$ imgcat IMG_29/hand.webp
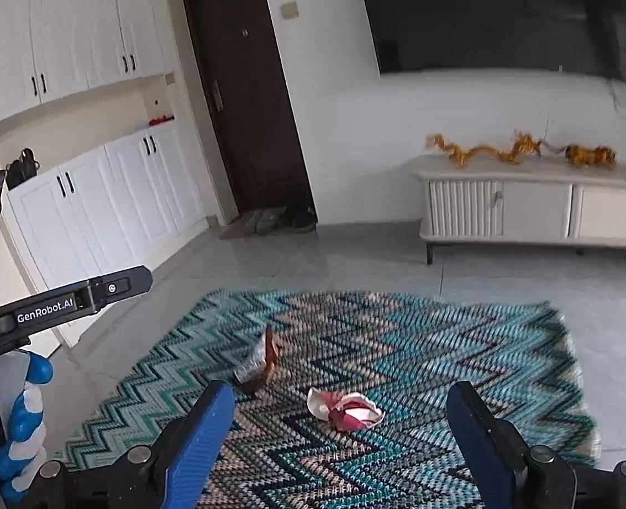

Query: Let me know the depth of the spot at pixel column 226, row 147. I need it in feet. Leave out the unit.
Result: 8.4
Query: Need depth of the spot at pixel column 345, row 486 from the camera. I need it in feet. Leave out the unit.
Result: 0.8
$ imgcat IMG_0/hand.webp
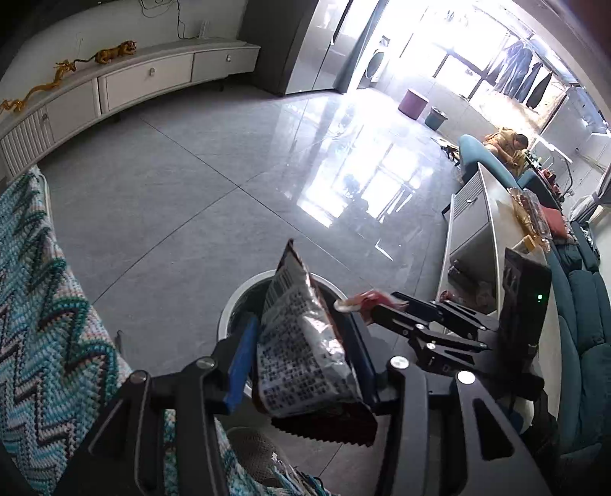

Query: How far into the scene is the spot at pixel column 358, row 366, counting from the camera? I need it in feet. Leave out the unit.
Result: 0.3
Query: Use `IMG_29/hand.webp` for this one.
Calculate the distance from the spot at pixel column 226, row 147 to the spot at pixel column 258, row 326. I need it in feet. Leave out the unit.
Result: 7.8
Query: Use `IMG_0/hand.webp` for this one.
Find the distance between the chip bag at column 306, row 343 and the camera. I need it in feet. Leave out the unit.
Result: 0.3
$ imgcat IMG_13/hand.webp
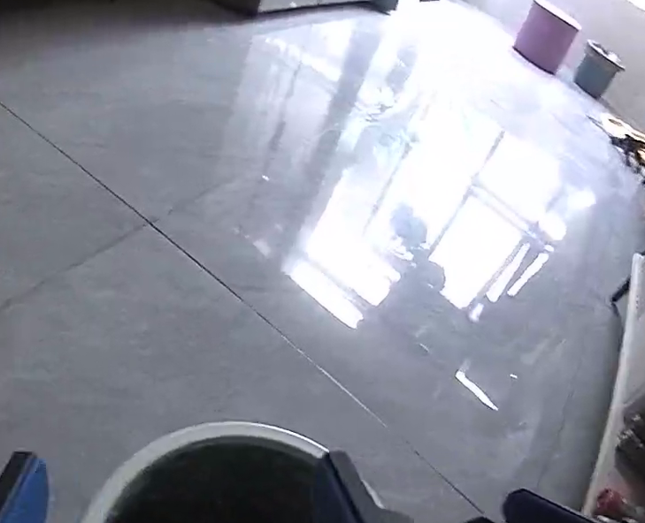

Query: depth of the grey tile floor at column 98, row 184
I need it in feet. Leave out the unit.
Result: 3.0
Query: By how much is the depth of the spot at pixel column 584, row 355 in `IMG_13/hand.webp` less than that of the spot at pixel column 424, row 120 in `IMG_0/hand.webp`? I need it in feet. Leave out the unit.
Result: 5.0
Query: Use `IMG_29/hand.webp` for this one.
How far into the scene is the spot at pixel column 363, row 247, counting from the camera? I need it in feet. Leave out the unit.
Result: 5.5
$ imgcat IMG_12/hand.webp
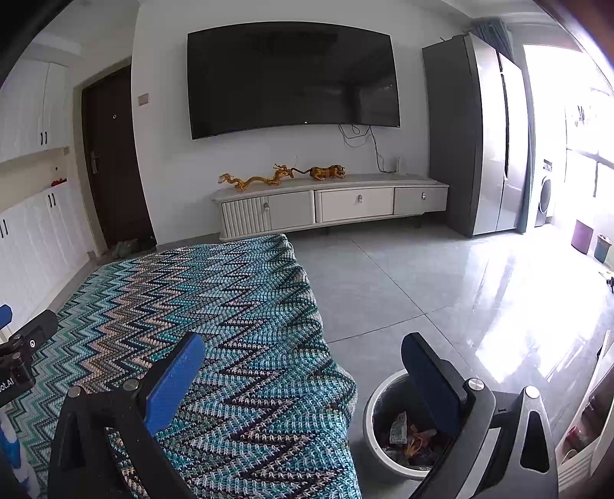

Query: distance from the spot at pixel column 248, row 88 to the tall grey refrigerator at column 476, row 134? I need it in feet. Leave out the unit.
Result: 5.5
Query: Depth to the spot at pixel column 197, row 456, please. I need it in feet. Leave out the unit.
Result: 0.5
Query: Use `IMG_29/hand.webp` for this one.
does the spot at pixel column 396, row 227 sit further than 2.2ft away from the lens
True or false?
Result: True.
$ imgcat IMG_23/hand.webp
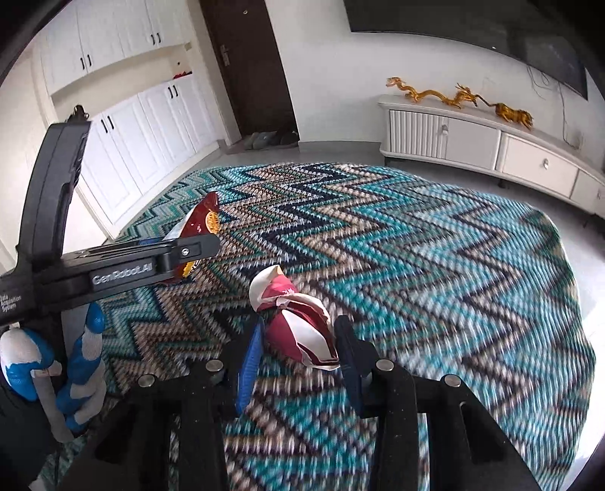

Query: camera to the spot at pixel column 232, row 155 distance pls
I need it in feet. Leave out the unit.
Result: 6.1
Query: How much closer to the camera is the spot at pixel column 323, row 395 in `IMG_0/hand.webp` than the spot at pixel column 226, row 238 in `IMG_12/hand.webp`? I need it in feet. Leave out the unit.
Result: 4.5
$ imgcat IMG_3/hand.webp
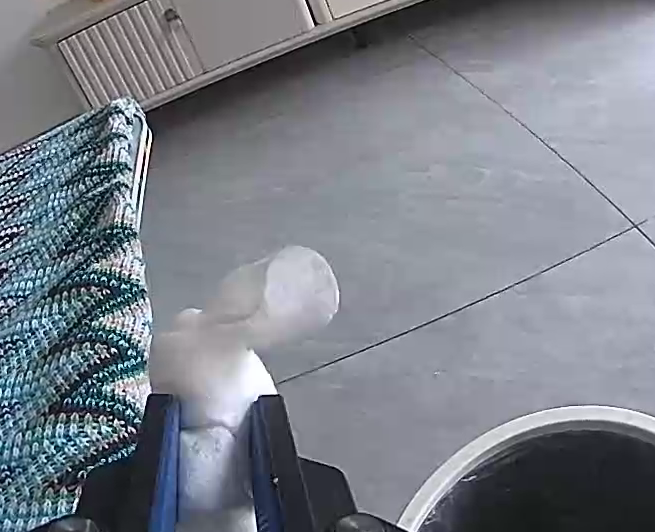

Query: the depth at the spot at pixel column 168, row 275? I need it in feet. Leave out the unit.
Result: 3.6
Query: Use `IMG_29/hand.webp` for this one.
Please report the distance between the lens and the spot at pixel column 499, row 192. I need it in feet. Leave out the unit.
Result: 3.7
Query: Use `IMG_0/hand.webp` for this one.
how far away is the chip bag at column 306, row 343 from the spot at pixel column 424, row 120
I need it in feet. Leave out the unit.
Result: 12.4
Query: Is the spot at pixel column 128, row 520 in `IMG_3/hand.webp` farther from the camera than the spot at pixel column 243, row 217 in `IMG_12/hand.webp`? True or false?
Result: False.
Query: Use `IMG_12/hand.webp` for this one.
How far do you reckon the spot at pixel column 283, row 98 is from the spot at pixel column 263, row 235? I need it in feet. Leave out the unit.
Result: 3.2
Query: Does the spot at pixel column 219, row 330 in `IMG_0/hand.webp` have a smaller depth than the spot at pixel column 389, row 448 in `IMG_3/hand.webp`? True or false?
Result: True.
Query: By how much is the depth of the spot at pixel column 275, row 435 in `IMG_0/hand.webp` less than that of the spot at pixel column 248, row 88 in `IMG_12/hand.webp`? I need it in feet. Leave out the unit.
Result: 2.4
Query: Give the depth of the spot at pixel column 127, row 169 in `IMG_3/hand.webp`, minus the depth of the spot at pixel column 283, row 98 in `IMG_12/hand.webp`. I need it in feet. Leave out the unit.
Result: -3.0
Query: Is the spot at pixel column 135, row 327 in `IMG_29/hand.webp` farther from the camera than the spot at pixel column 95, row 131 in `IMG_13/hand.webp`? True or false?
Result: True.
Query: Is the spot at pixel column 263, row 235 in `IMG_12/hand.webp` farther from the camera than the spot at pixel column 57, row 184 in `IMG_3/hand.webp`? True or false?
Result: True.
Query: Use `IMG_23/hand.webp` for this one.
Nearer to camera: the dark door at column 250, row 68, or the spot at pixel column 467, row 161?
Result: spot at pixel column 467, row 161
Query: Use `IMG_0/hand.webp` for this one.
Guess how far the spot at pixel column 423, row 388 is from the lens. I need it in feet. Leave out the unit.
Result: 0.2
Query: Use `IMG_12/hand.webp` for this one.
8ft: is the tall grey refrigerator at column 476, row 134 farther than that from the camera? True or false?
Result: False.
